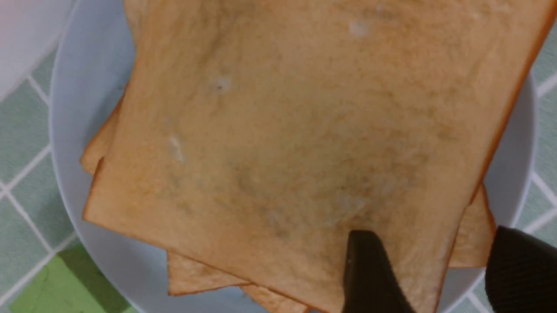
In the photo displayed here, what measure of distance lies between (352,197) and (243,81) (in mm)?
47

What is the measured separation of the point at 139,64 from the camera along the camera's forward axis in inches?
4.90

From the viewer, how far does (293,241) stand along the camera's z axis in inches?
4.65

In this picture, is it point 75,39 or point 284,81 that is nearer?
point 284,81

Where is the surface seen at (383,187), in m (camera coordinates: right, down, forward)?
(0.029, 0.007, 0.111)

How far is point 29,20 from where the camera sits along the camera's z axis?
0.174 meters

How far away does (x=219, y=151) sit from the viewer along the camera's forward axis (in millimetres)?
120

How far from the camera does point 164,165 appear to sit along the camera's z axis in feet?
0.405

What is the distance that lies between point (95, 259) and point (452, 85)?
5.72 inches

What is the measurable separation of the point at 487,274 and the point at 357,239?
1.75 inches

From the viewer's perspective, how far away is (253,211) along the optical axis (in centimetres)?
12.0

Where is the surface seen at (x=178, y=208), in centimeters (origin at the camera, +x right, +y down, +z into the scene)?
(-3.2, 1.5, 12.4)

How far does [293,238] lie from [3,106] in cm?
17.5

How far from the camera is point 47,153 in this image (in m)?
0.197

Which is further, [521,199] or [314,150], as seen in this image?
[521,199]

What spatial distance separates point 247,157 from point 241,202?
0.014 m

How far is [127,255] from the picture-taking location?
164 millimetres

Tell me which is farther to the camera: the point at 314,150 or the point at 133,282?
the point at 133,282

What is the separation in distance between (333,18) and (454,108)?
0.136 feet

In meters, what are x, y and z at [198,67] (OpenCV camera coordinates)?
(-0.025, -0.028, 0.118)

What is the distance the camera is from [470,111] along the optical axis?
10.5cm
